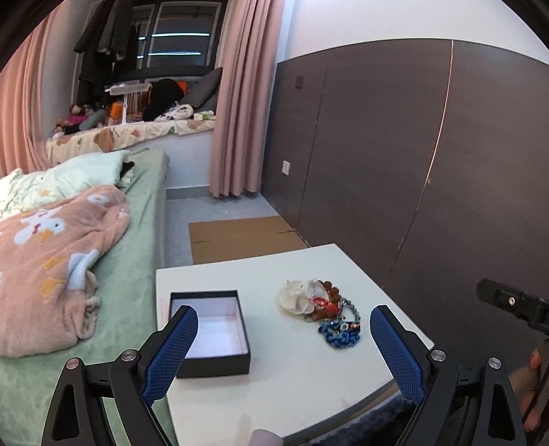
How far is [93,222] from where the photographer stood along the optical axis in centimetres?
49.0

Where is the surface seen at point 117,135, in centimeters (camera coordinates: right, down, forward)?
(-118.3, -68.7, 133.0)

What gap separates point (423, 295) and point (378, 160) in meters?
0.553

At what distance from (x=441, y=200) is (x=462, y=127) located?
253mm

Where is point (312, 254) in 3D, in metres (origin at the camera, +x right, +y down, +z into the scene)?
(0.092, 0.075, 0.539)

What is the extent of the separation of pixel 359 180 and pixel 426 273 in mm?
486

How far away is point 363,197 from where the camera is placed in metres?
0.928

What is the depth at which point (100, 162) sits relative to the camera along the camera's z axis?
737 mm

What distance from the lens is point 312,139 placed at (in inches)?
49.17

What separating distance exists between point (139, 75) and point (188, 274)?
8.514ft

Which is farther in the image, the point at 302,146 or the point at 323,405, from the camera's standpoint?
the point at 302,146

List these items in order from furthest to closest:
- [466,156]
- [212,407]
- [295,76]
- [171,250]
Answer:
[295,76] > [171,250] > [466,156] > [212,407]

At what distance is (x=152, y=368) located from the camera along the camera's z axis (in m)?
0.059

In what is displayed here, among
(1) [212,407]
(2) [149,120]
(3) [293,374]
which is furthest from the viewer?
(2) [149,120]

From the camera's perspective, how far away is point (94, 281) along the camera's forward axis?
332 mm

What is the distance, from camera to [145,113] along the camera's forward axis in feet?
4.988

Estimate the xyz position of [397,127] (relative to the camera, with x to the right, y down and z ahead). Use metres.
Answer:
(0.455, -0.372, 0.717)

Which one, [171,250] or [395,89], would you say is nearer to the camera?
[395,89]

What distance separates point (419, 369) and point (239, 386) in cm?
26.7

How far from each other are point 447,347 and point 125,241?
41.51 inches

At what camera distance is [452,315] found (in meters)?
0.535

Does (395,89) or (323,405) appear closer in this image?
(323,405)

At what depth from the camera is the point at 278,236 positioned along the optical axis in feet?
4.747
